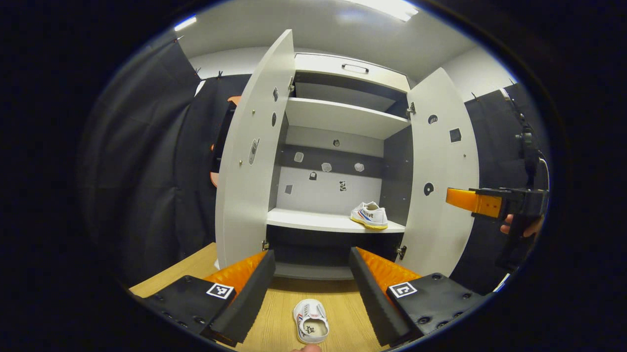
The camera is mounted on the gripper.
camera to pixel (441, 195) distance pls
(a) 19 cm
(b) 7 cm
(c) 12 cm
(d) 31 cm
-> d
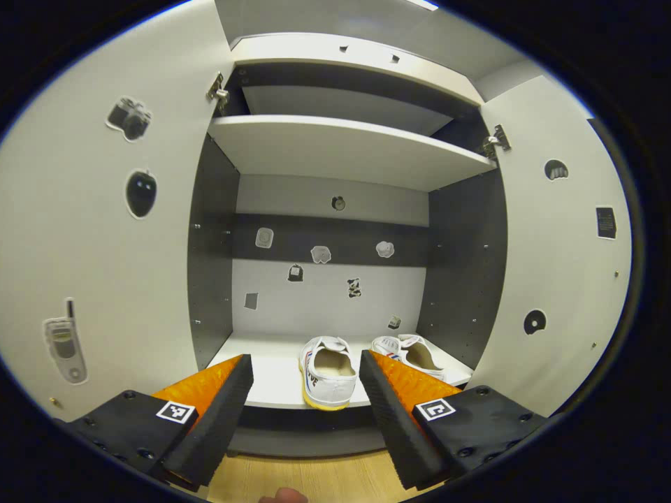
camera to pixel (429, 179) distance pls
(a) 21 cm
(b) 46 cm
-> b
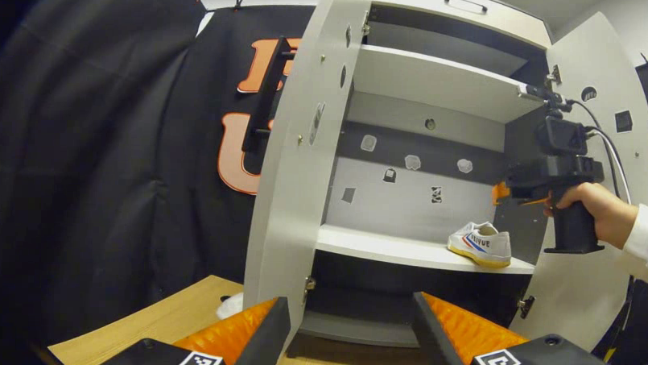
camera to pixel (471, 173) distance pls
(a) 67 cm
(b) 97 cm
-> a
